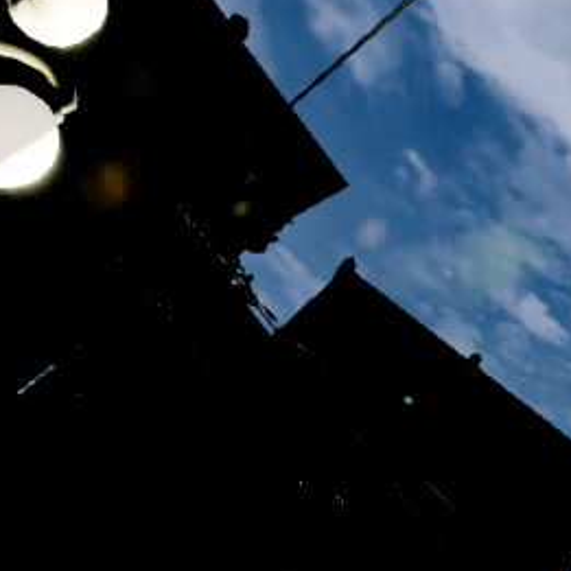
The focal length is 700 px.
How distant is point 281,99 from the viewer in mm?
21161

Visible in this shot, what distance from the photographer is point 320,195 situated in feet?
74.2

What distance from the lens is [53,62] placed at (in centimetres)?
172

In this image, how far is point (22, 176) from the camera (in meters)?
1.63

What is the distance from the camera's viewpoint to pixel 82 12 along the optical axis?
1.71m

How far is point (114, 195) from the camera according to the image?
15189mm
